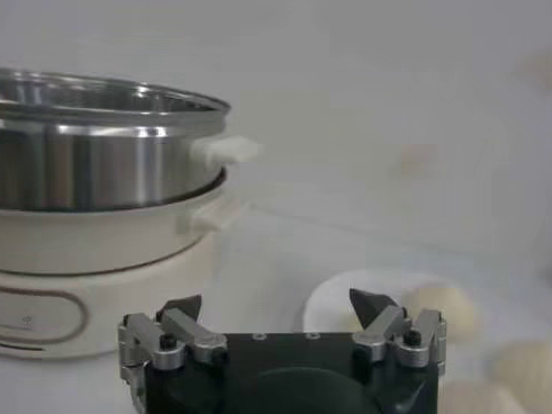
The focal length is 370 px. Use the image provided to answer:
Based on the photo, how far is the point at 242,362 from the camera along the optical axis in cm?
14.6

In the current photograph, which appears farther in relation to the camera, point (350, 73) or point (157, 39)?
point (157, 39)

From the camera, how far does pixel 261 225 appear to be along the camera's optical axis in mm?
679

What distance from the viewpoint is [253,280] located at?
50.7cm

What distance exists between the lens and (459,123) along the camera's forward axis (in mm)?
588

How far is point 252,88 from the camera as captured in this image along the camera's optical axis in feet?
2.171

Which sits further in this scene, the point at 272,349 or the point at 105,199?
the point at 105,199

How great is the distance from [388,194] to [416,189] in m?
0.045

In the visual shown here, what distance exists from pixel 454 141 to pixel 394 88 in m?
0.127

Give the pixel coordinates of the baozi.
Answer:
(448, 305)

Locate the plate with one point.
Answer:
(329, 304)

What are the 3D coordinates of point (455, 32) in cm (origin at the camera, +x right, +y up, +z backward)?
(26.4, 25.7, -55.6)

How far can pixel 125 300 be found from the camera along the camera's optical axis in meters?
0.295

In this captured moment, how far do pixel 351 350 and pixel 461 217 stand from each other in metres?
0.545

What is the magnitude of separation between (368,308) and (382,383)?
6.2 cm

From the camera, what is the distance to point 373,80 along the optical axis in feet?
1.964

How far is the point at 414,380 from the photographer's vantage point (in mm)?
141

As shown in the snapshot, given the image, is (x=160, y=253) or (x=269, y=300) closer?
(x=160, y=253)

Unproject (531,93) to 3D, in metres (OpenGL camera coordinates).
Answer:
(0.373, 0.165, -0.557)
